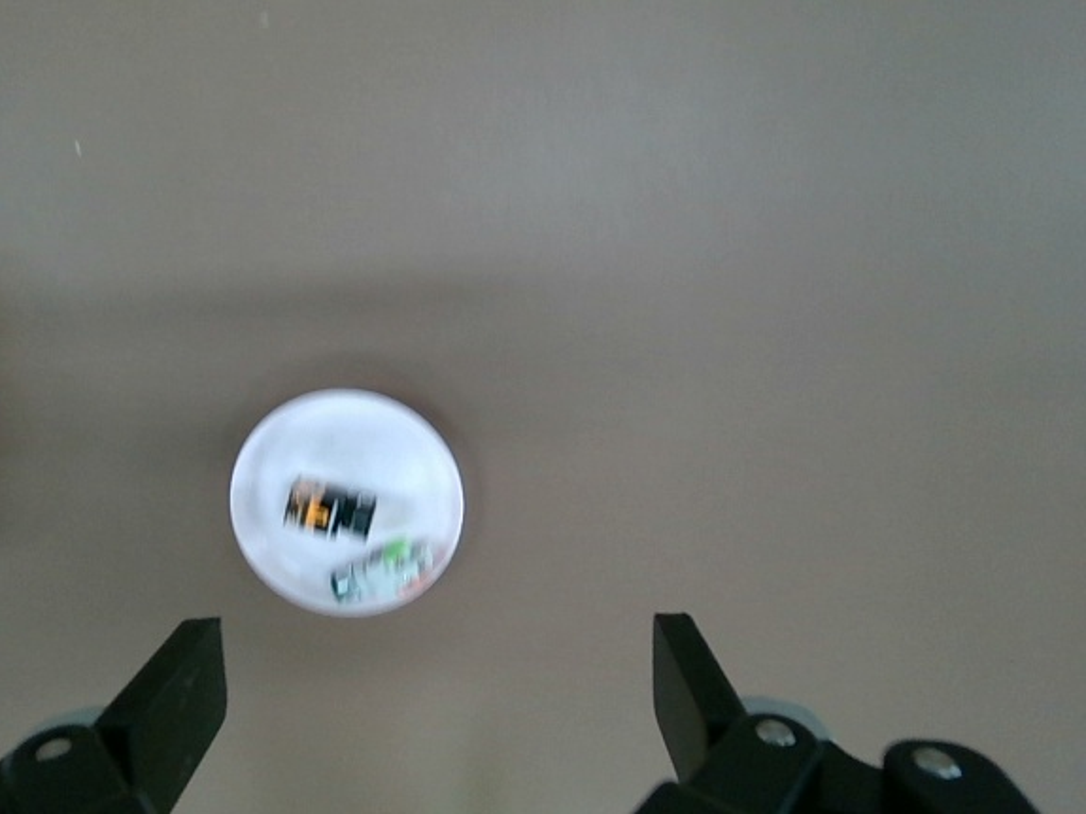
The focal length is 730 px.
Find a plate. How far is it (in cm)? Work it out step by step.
Location: (263, 456)
Opposite edges: (229, 503), (463, 503)
Apparent span = 463 − 229 = 234 px
Actual span ≈ 18.6 cm
Depth = focal length × actual span / apparent span = 730 × 18.6 / 234 = 58.0 cm
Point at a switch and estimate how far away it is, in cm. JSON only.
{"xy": [327, 507], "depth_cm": 56.3}
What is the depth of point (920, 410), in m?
0.589
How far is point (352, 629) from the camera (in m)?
0.619
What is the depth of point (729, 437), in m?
0.591
